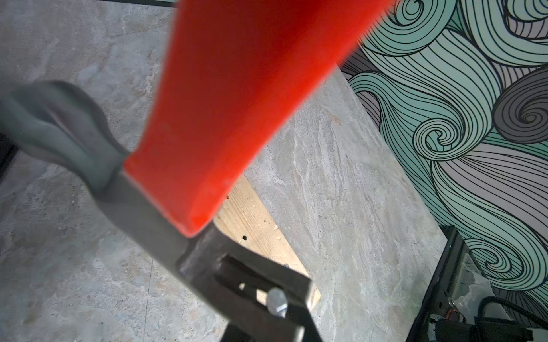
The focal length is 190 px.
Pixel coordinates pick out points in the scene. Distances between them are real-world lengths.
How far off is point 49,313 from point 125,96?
244 millimetres

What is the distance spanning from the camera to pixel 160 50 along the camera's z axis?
32.3 cm

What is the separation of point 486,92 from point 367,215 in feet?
1.227

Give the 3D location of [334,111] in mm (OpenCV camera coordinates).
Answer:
(161, -149, 482)

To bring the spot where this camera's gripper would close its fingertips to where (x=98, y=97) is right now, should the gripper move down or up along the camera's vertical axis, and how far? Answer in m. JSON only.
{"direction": "up", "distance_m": 0.148}

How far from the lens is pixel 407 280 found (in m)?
0.391

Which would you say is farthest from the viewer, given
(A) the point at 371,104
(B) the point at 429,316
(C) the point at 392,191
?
(A) the point at 371,104

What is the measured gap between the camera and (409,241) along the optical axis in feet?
1.436

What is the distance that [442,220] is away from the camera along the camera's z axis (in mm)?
570

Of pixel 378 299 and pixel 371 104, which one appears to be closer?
pixel 378 299

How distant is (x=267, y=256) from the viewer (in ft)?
0.781

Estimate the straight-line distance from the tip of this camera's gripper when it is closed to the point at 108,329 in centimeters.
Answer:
20.3

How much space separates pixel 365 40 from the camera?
55.6cm

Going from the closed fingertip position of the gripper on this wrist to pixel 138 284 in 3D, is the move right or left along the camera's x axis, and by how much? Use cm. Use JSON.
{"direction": "left", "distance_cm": 14.3}

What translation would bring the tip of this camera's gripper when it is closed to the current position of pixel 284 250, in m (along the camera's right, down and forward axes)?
(0.018, 0.042, 0.156)

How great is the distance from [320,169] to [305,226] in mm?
119

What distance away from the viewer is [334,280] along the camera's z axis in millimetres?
314

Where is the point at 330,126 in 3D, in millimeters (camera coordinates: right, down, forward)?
(141, -106, 453)

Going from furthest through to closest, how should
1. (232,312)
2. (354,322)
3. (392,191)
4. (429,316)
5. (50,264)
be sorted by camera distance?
(392,191) > (429,316) > (354,322) > (50,264) > (232,312)

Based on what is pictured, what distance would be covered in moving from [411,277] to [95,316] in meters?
0.514

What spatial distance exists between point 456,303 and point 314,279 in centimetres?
37.8

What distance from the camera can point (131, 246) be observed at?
0.215 meters

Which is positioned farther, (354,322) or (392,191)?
(392,191)

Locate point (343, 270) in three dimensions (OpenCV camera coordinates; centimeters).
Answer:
(12.6, 15.4, 33.0)

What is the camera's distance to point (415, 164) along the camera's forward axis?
0.570 m

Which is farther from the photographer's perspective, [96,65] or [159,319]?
[96,65]

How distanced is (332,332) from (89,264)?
319 mm
